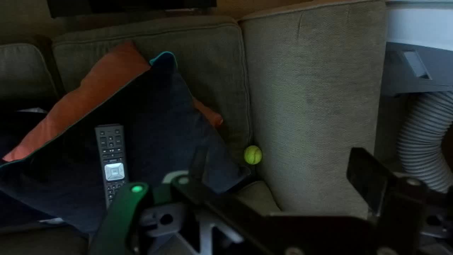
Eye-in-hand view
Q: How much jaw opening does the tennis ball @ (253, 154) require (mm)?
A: approximately 62 mm
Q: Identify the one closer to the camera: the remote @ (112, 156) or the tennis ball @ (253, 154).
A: the remote
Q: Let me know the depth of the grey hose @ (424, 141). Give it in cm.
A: approximately 84.1 cm
